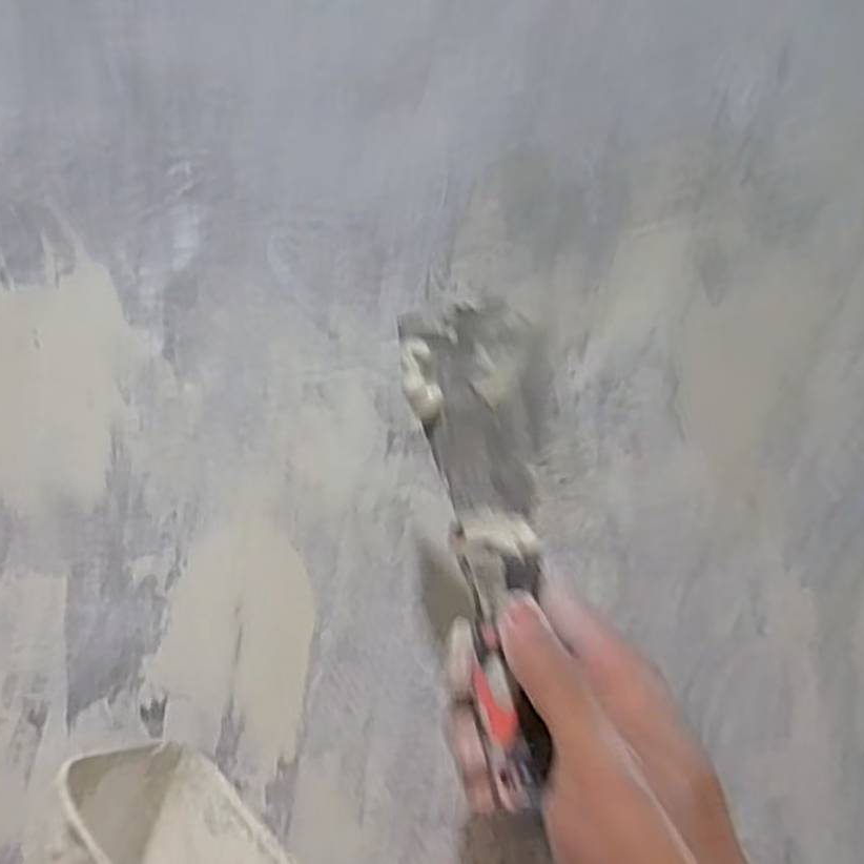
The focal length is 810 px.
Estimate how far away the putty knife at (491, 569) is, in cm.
30.8
